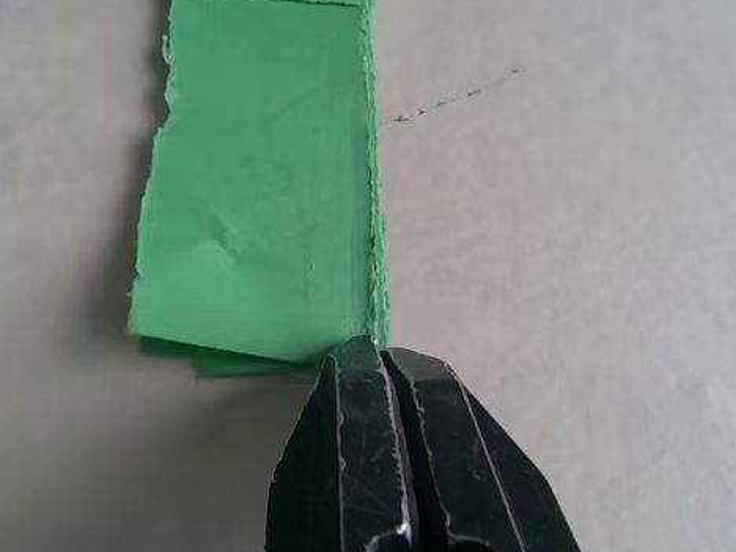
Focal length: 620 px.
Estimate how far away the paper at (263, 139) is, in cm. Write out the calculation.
Actual size ≈ 4.2 cm
Endpoints: (156, 139), (376, 139)
Size in the image = 376 - 156 = 220 px
Distance = focal length * actual size / size in the image = 620 * 4.2 / 220 = 11.8 cm
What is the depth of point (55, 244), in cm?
11.0
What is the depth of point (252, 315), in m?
0.106
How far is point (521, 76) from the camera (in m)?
0.128
